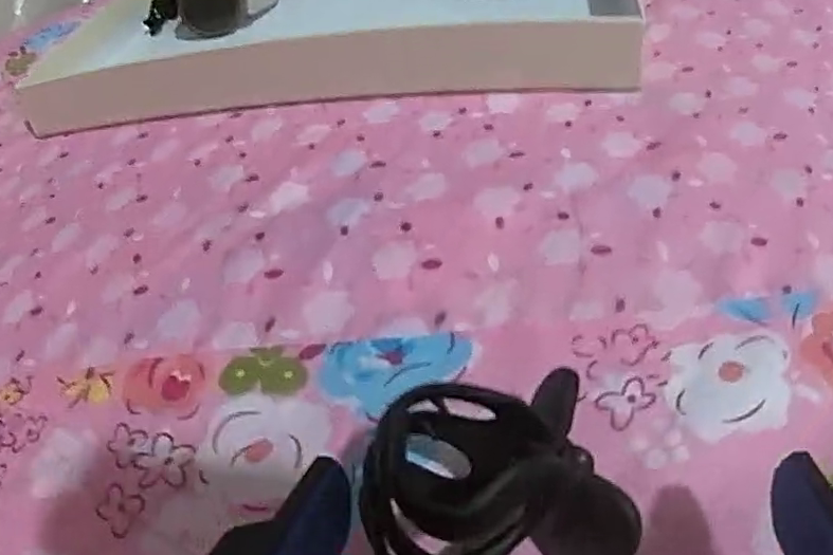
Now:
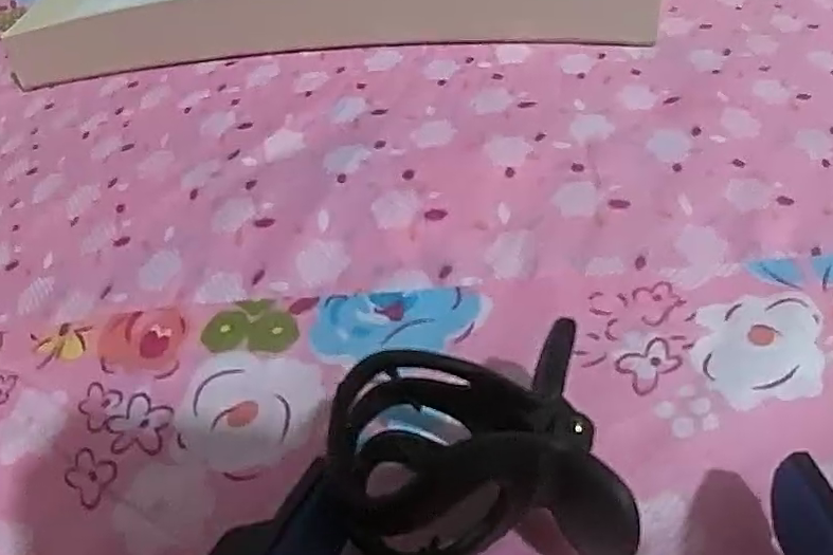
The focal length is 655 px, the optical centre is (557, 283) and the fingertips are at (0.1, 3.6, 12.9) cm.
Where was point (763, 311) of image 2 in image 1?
[734, 349]
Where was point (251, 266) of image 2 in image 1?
[262, 315]
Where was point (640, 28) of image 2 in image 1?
[624, 74]
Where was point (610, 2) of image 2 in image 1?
[594, 51]
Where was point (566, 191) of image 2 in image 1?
[552, 239]
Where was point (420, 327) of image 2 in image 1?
[418, 370]
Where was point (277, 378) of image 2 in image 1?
[289, 419]
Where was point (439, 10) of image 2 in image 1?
[433, 62]
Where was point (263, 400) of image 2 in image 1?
[276, 439]
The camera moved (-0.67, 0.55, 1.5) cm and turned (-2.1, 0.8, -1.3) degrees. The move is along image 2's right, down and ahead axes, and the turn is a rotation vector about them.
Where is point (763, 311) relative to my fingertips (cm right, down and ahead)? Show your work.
Same point in image 1: (734, 349)
Lens distortion: small
Corrected for the turn = (734, 349) rotated by (2.1, -0.8, 1.3) degrees = (722, 328)
Parallax in x = 722 - 763 = -41 px
Pixels from centre = 722 - 557 = 165 px
Depth = (focal length * move right - pixels from centre * move ahead) / parallax = (655 * (-0.67) - 165 * 1.5) / (-41) = (-438.85 - 247.5) / (-41) = -686.35 / (-41) = 16.7 cm
Right of the camera: about 5.5 cm
Down from the camera: about 0.8 cm
From the fingertips = (right, down, depth) - fingertips = (5.5, 0.8, 16.7) - (0.1, 3.6, 12.9) = (5.4, -2.8, 3.8) cm
Is that point where the fingertips would close? no
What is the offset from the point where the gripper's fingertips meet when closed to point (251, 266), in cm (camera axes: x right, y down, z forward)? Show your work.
Same point in image 1: (262, 315)
Lens distortion: too large to triangulate
Depth by eye: about 16.7 cm
Right of the camera: about -8.5 cm
Down from the camera: about -0.4 cm
From the fingertips = (right, down, depth) - fingertips = (-8.5, -0.4, 16.7) - (0.1, 3.6, 12.9) = (-8.6, -4.0, 3.8) cm
Is that point where the fingertips would close? no
